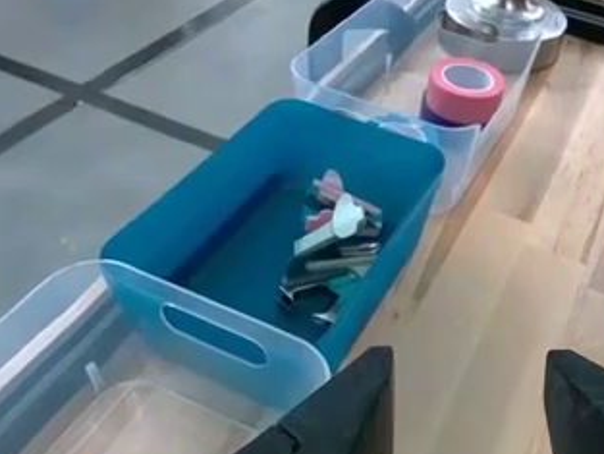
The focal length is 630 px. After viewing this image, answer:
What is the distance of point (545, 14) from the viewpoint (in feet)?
2.103

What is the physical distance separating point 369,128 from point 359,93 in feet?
0.473

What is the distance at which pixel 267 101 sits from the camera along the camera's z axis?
2.218 metres

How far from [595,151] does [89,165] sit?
5.508ft

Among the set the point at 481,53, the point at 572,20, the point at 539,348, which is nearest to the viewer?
the point at 539,348

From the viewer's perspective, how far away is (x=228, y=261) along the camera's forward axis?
0.427 meters

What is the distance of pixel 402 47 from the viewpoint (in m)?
0.626

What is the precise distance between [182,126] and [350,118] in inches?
68.39

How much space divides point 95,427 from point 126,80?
6.949 feet

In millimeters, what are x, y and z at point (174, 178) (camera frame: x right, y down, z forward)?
(-354, -135, 1914)

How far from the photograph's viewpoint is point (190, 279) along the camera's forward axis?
40.8 centimetres

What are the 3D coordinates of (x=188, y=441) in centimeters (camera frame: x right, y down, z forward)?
(-5.9, 11.3, 33.7)

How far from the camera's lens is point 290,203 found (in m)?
0.468

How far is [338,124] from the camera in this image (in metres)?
0.440

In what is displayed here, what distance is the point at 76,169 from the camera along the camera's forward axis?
1960mm

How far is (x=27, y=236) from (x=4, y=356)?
1.528 m

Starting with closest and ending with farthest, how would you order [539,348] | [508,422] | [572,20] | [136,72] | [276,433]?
[276,433] < [508,422] < [539,348] < [572,20] < [136,72]

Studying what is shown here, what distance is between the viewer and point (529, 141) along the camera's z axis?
53.9cm

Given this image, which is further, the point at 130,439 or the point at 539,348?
the point at 539,348

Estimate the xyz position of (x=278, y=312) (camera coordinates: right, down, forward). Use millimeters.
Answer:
(-13, 53, 398)

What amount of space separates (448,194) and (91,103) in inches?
76.94

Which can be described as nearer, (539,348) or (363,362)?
(363,362)

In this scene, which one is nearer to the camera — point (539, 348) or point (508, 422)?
point (508, 422)
